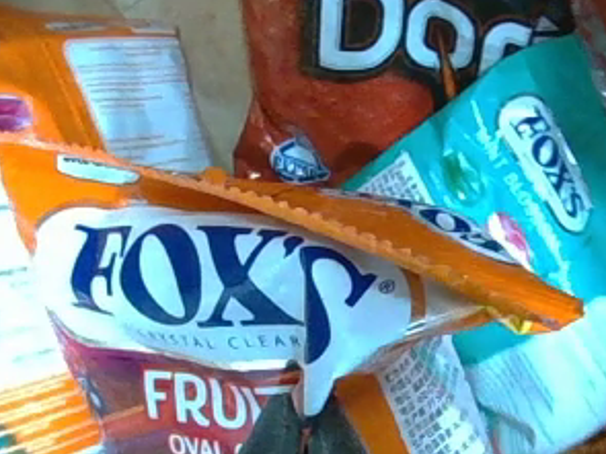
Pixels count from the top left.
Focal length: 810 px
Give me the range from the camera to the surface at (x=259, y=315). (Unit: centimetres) 14.1 cm.
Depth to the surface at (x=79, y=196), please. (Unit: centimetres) 16.1 cm.
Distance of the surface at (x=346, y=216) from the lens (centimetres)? 14.1 cm.
